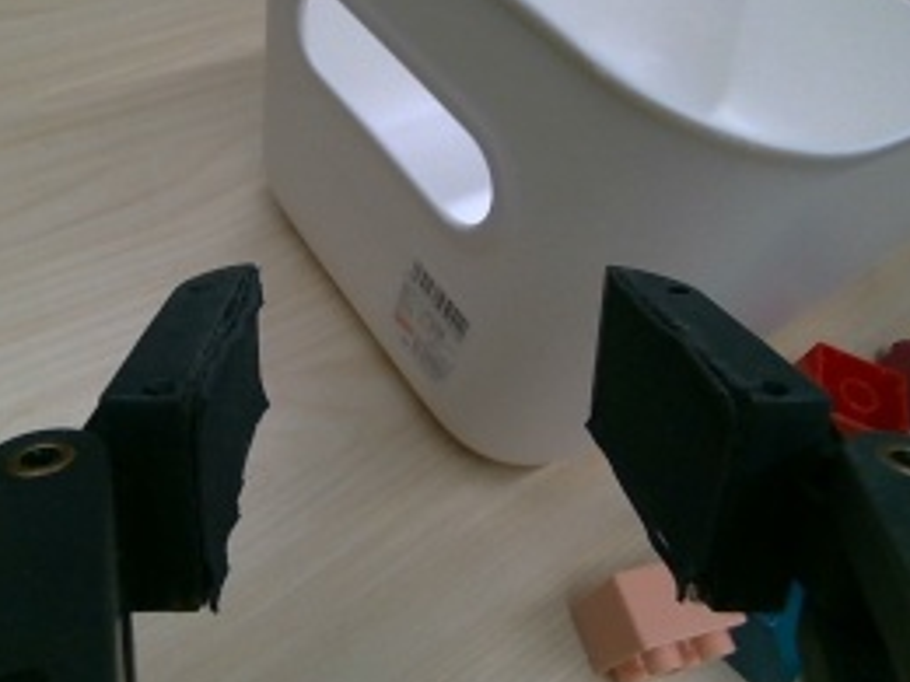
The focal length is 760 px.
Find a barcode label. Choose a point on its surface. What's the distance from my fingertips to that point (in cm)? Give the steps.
Where the fingertips would meet: at (431, 340), depth ~ 11.4 cm
Barcode label: at (432, 320), depth ~ 21.4 cm
Forward = object depth - fingertip depth = 21.4 - 11.4 = 10.0 cm
Right of the fingertips ~ 0.9 cm
Down from the fingertips ~ 0.1 cm
Total distance = sqrt(forward**2 + right**2 + down**2) = sqrt(10.0**2 + 0.9**2 + 0.1**2) = 10.0 cm
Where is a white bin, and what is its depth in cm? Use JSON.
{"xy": [600, 78], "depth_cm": 13.3}
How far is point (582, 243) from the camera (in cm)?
16.0
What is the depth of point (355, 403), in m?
0.252
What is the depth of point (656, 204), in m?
0.141
